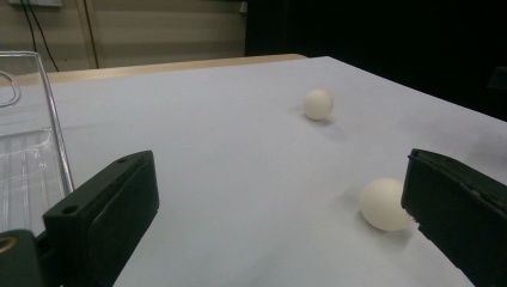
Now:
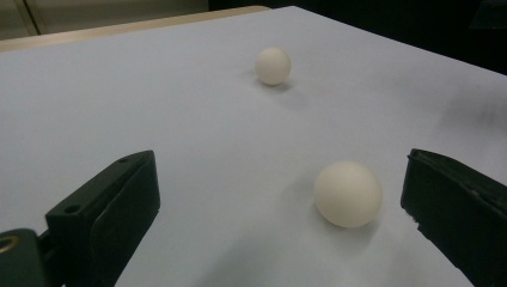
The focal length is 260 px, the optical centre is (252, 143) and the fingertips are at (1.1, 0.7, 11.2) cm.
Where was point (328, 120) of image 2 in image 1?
[367, 151]
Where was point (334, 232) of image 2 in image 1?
[376, 235]
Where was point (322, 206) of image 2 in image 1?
[366, 212]
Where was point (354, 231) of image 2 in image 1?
[393, 236]
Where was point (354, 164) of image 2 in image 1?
[394, 180]
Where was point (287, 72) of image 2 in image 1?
[329, 111]
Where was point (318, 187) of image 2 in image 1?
[363, 197]
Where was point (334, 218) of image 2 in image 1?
[377, 222]
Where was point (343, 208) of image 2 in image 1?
[386, 213]
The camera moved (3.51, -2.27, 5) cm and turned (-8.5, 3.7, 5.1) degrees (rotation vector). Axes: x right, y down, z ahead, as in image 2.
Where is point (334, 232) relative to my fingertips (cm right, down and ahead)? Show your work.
Match in image 1: (376, 235)
Lens distortion: small
With the camera's turn undone = (376, 235) rotated by (8.5, -3.7, -5.1) degrees = (357, 182)
Parallax in y = 182 − 232 = -50 px
Pixels from centre = 182 − 143 = 39 px
Depth = (focal length × move down − pixels from centre × move ahead) / parallax = (260 × (-2.27) − 39 × 5) / (-50) = (-590.2 − 195) / (-50) = -785.2 / (-50) = 15.7 cm
Right of the camera = (x − centre x) × depth / focal length = (334 − 252) × 15.7 / 260 = 5.0 cm
Down from the camera = (y − centre y) × depth / focal length = (232 − 143) × 15.7 / 260 = 5.4 cm
Offset = (right, down, depth) − fingertips = (5.0, 5.4, 15.7) − (1.1, 0.7, 11.2) = (3.9, 4.7, 4.5) cm
Would the fingertips close on that exact spot? no
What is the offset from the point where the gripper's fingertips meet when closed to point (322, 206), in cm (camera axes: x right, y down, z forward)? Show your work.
Match in image 1: (366, 212)
Lens distortion: small
With the camera's turn undone = (366, 212) rotated by (8.5, -3.7, -5.1) degrees = (348, 162)
Parallax in y = 162 − 206 = -44 px
Pixels from centre = 162 − 143 = 19 px
Depth = (focal length × move down − pixels from centre × move ahead) / parallax = (260 × (-2.27) − 19 × 5) / (-44) = (-590.2 − 95) / (-44) = -685.2 / (-44) = 15.6 cm
Right of the camera = (x − centre x) × depth / focal length = (322 − 252) × 15.6 / 260 = 4.2 cm
Down from the camera = (y − centre y) × depth / focal length = (206 − 143) × 15.6 / 260 = 3.8 cm
Offset = (right, down, depth) − fingertips = (4.2, 3.8, 15.6) − (1.1, 0.7, 11.2) = (3.1, 3.1, 4.4) cm
Would the fingertips close on that exact spot? no
